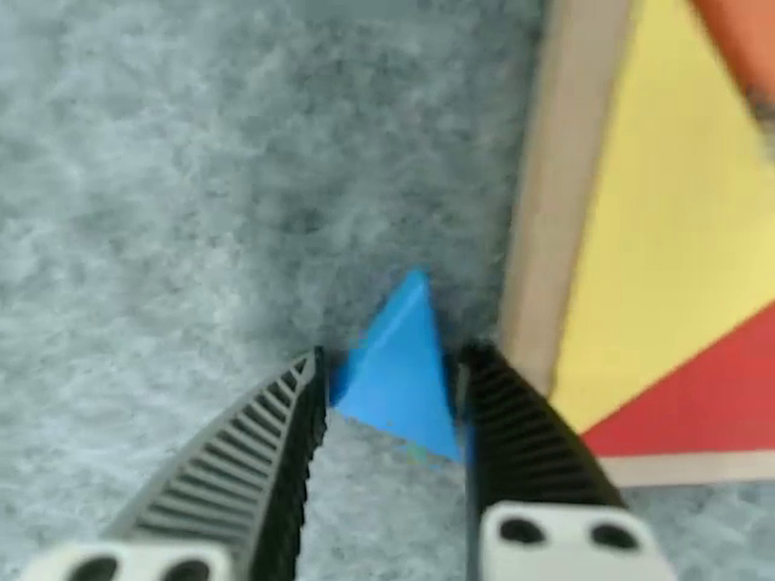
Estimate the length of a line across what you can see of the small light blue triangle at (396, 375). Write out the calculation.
Physical size: about 2.5 cm
Endpoints: (331, 390), (445, 365)
Size in the image = sqrt((445 - 331)^2 + (390 - 365)^2) = 117 px
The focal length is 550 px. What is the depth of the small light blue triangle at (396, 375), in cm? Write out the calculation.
Depth = focal length * physical size / size in the image = 550 * 2.5 / 117 = 11.8 cm
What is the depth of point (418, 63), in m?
0.089
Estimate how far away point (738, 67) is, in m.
0.091
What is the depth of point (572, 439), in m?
0.092
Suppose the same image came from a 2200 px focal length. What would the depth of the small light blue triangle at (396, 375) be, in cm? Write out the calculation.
Depth = focal length * physical size / size in the image = 2200 * 2.5 / 117 = 47.0 cm
